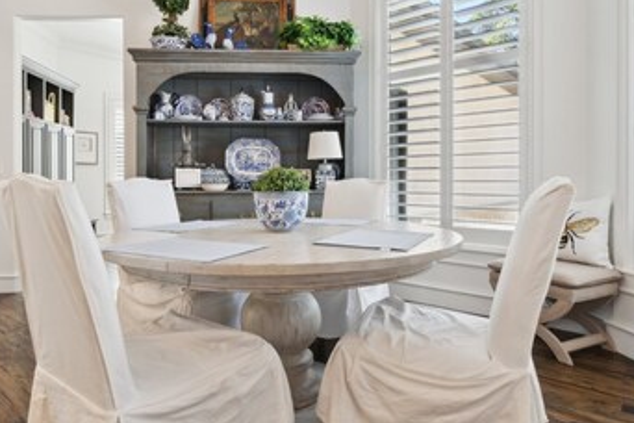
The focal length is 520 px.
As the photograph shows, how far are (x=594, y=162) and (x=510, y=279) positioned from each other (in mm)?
2042

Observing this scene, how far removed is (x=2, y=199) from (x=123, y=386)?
0.54 m

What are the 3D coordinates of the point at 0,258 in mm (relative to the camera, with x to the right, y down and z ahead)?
(-2570, 378, 4045)

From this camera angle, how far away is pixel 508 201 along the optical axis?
3.51 m

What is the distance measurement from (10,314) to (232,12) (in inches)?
109

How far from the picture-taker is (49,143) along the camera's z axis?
17.4 feet

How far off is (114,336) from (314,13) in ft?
11.8

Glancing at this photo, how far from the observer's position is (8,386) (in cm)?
234

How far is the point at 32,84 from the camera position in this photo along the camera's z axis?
5130 millimetres

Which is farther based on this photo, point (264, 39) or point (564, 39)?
point (264, 39)

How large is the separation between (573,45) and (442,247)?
7.03ft

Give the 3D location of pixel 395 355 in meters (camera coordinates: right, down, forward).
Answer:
(0.22, 0.41, 1.56)

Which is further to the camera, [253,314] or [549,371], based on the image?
[549,371]

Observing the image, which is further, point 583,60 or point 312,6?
point 312,6

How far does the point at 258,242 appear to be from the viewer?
1.81 m

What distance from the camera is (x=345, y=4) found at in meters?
4.21

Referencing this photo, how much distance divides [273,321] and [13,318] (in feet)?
7.90

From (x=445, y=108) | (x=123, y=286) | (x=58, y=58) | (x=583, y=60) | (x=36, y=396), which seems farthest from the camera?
(x=58, y=58)

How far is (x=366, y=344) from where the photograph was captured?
1.62 metres

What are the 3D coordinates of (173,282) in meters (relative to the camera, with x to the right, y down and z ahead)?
(-0.42, 0.20, 1.47)

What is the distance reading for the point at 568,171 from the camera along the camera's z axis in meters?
3.25

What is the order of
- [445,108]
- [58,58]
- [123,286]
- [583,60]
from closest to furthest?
[123,286], [583,60], [445,108], [58,58]

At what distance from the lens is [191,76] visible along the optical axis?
401 centimetres
